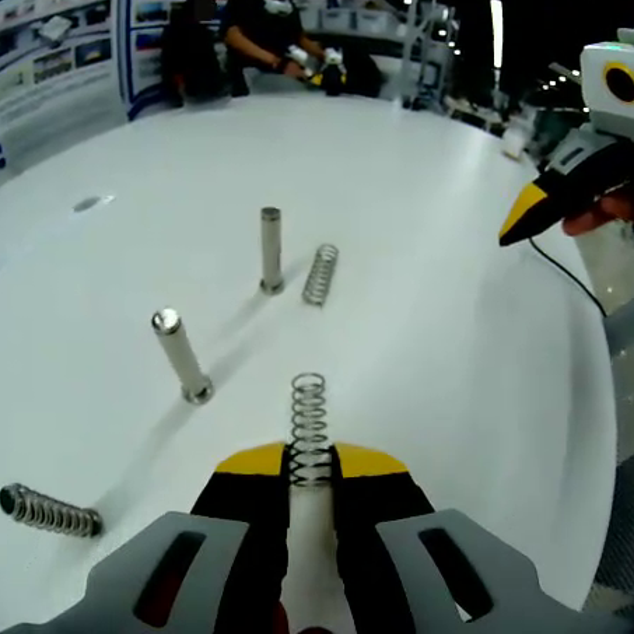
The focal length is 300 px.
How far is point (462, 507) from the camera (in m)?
0.104
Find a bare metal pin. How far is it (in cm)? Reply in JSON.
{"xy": [168, 326], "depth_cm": 10.0}
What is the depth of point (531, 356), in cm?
16.8
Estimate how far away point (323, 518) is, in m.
0.104
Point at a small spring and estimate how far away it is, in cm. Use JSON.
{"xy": [308, 448], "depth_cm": 12.4}
